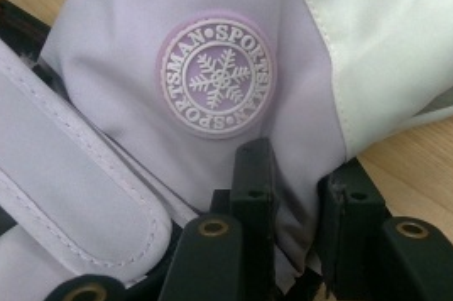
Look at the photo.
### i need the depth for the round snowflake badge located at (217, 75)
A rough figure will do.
Its depth is about 8 cm.

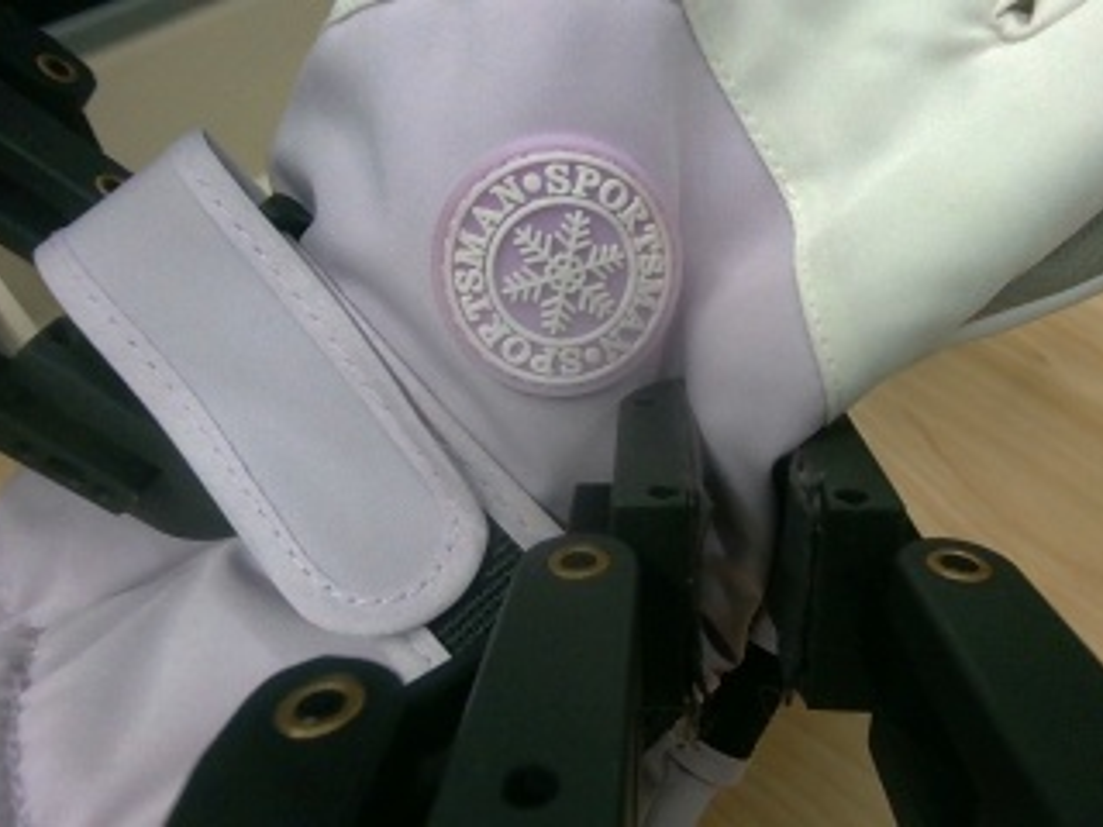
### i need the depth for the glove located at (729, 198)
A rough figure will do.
Its depth is about 8 cm.

